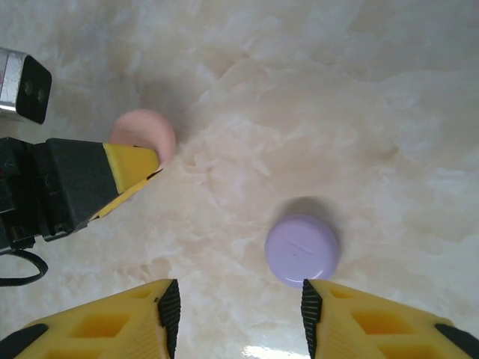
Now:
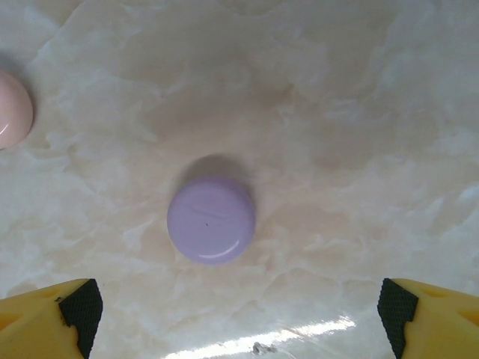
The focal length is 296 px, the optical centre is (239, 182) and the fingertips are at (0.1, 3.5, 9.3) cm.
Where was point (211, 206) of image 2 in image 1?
[301, 241]
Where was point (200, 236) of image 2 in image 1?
[287, 262]
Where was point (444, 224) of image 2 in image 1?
out of view
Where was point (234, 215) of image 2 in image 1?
[318, 254]
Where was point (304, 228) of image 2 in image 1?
[385, 280]
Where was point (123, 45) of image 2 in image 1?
[258, 98]
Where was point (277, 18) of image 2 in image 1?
[393, 86]
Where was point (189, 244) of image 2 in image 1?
[278, 266]
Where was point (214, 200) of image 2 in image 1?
[304, 237]
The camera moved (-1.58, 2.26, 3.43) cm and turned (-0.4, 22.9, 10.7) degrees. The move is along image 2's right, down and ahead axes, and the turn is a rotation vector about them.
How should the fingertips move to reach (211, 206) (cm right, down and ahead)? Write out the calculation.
Match in image 1: (301, 241)
Lens distortion: small
Without the rotation = (301, 241) rotated by (0.4, -22.9, -10.7) degrees = (191, 237)
Parallax in y = 237 - 206 = 31 px
Pixels from centre = 237 - 182 = 55 px
Depth = (focal length * move down - pixels from centre * move ahead) / parallax = (296 * 2.26 - 55 * 3.43) / 31 = (668.96 - 188.65) / 31 = 480.31 / 31 = 15.5 cm
Right of the camera = (x - centre x) * depth / focal length = (211 - 239) * 15.5 / 296 = -1.5 cm
Down from the camera = (y - centre y) * depth / focal length = (206 - 182) * 15.5 / 296 = 1.3 cm
Offset = (right, down, depth) - fingertips = (-1.5, 1.3, 15.5) - (0.1, 3.5, 9.3) = (-1.6, -2.2, 6.2) cm
Would closing now pinch that exact spot? no
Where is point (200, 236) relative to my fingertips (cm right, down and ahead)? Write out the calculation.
Match in image 1: (287, 262)
Lens distortion: small
Without the rotation = (287, 262) rotated by (0.4, -22.9, -10.7) degrees = (182, 261)
Parallax in y = 261 - 236 = 25 px
Pixels from centre = 261 - 182 = 79 px
Depth = (focal length * move down - pixels from centre * move ahead) / parallax = (296 * 2.26 - 79 * 3.43) / 25 = (668.96 - 270.97) / 25 = 397.99 / 25 = 15.9 cm
Right of the camera = (x - centre x) * depth / focal length = (200 - 239) * 15.9 / 296 = -2.1 cm
Down from the camera = (y - centre y) * depth / focal length = (236 - 182) * 15.9 / 296 = 2.9 cm
Offset = (right, down, depth) - fingertips = (-2.1, 2.9, 15.9) - (0.1, 3.5, 9.3) = (-2.2, -0.6, 6.6) cm
Would closing now pinch that exact spot? no
